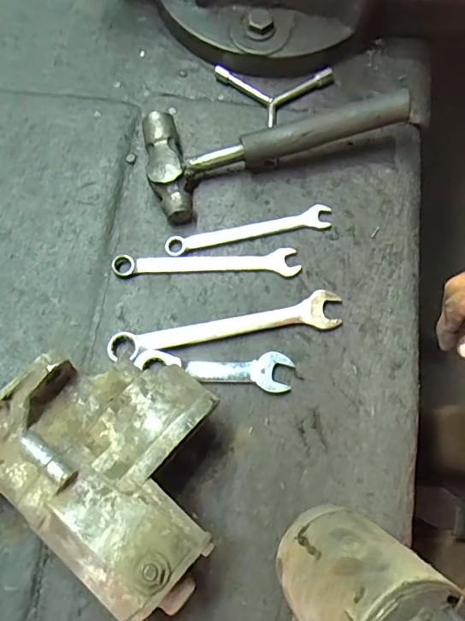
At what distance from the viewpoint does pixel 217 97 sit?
51.2cm

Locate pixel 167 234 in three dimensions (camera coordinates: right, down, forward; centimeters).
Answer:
(-6.1, -7.1, 46.2)

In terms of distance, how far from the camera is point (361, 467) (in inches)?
15.91

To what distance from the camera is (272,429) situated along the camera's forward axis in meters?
0.412

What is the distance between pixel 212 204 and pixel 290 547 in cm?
30.2

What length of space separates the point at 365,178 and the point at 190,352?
0.802ft

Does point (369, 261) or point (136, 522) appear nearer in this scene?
point (136, 522)

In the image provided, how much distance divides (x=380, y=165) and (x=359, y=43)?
144mm

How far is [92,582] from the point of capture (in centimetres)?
30.8

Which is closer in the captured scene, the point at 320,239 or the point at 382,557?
the point at 382,557

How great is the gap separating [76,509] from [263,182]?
1.083 ft

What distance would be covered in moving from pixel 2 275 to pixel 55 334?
0.078m

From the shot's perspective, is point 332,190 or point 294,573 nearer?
point 294,573

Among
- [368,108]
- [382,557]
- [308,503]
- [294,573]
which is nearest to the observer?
[382,557]

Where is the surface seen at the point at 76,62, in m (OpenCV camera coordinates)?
(-0.167, -0.265, 0.525)

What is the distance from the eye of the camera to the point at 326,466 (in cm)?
40.6

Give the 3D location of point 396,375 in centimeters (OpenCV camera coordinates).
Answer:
(14.2, 5.6, 42.8)

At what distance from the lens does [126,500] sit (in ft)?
1.019

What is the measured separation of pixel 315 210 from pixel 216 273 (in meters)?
0.113

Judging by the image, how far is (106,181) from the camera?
0.476 meters

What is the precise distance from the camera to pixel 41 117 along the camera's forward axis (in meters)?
0.499

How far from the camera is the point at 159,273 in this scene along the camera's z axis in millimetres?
448

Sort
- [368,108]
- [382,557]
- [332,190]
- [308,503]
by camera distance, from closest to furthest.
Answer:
1. [382,557]
2. [308,503]
3. [368,108]
4. [332,190]
